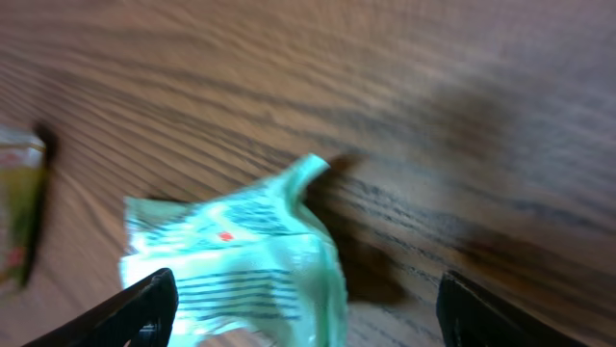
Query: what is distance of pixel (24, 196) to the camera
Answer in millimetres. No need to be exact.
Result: 212
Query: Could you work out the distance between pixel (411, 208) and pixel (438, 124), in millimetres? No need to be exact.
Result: 31
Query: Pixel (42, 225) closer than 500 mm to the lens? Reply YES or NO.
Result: YES.
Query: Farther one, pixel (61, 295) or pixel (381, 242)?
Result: pixel (61, 295)
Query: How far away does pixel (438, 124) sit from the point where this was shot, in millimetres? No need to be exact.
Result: 110
